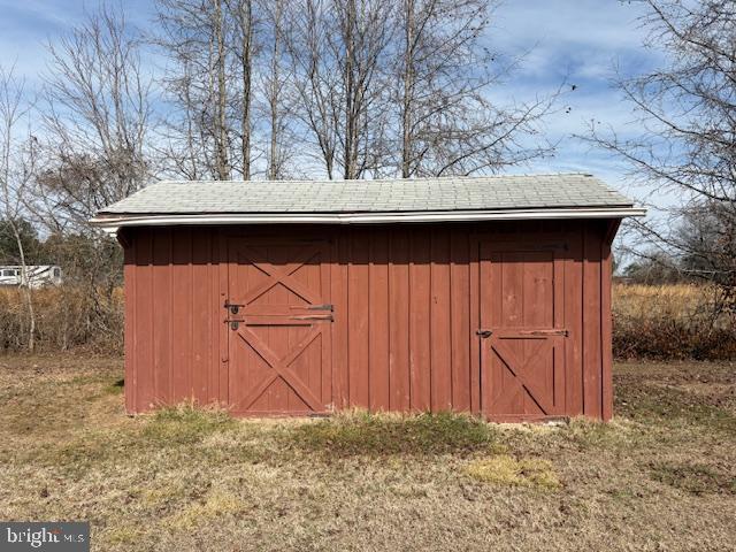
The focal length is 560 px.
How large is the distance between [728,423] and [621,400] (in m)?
1.35

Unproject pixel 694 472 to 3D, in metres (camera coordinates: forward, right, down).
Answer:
(4.83, 2.81, 1.69)

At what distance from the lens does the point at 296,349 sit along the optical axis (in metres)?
6.58

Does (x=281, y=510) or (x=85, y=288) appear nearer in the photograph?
(x=281, y=510)

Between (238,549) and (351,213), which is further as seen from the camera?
(351,213)

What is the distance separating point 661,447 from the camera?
18.1 ft

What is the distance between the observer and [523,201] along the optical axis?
6289 mm

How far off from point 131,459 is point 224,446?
0.85 meters

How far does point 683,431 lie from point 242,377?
4983mm

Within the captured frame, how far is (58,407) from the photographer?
751 cm

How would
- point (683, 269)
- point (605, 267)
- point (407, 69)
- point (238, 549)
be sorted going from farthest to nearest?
1. point (407, 69)
2. point (683, 269)
3. point (605, 267)
4. point (238, 549)

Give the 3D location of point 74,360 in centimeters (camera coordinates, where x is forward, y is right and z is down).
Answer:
(1172, -614, 177)

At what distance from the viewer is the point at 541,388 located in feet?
20.8

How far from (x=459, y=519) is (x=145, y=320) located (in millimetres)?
4481

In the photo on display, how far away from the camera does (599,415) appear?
20.7 ft

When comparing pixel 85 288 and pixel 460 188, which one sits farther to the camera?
pixel 85 288

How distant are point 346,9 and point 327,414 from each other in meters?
12.6

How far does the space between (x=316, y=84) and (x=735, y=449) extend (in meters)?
13.6

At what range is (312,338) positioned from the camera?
259 inches

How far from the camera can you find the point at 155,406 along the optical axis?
6.70m

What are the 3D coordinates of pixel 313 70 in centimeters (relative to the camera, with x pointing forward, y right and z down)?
(1592, -155, -582)

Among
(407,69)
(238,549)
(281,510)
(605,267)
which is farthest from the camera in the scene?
(407,69)

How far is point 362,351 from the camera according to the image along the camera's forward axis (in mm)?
6547
